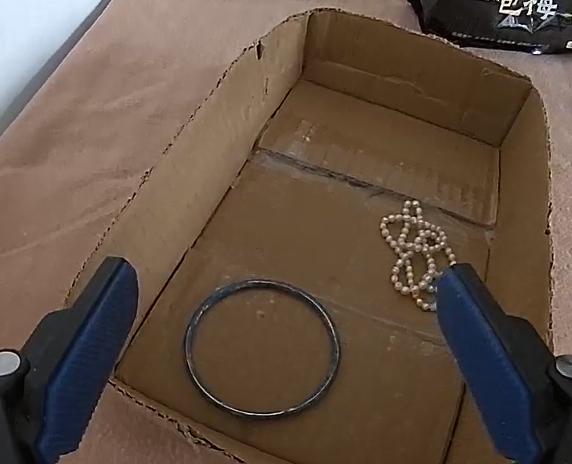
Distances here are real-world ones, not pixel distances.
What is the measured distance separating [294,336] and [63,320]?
150mm

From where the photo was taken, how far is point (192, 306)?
0.756 feet

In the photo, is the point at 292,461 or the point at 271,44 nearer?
the point at 292,461

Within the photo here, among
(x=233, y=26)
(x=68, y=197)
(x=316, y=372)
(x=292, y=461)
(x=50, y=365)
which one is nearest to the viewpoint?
(x=50, y=365)

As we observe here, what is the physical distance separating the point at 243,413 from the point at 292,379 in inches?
1.10

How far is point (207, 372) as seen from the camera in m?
0.212

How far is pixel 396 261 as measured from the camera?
25.6 centimetres

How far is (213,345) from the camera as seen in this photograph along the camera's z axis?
0.220m

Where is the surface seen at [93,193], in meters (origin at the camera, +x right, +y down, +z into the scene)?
(-0.113, -0.020, 0.269)

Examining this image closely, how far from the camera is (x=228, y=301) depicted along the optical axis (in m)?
0.234

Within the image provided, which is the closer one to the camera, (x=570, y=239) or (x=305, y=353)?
(x=305, y=353)

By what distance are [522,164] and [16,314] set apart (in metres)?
0.292

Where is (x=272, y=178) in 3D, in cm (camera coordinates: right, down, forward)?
(-0.8, -3.1, 28.2)

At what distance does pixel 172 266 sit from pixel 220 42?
0.214 m

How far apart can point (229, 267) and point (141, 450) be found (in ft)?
0.337

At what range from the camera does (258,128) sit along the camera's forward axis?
0.962 ft

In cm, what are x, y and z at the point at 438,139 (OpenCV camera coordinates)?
(10.4, -6.0, 31.3)

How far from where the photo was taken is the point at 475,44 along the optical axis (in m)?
0.400

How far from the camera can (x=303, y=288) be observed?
243mm

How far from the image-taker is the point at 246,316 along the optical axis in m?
0.230

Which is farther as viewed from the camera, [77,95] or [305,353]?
[77,95]

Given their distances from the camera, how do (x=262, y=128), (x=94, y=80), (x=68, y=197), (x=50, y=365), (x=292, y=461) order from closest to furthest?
1. (x=50, y=365)
2. (x=292, y=461)
3. (x=68, y=197)
4. (x=262, y=128)
5. (x=94, y=80)

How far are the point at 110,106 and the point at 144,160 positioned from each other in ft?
0.197
